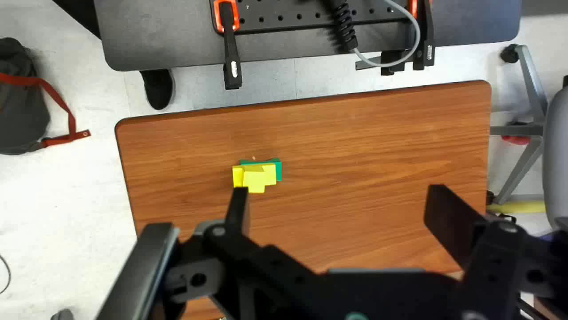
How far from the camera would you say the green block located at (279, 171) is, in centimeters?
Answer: It's about 49.1 centimeters away.
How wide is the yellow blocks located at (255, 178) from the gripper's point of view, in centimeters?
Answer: 4.0 centimeters, roughly.
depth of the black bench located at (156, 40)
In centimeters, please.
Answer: Maybe 45.3 centimeters.
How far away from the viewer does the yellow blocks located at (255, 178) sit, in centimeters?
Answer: Its depth is about 45.5 centimeters.
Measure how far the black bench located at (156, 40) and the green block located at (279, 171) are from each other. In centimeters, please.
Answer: Approximately 25.3 centimeters.
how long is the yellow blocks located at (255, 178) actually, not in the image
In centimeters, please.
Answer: That's around 6.4 centimeters.
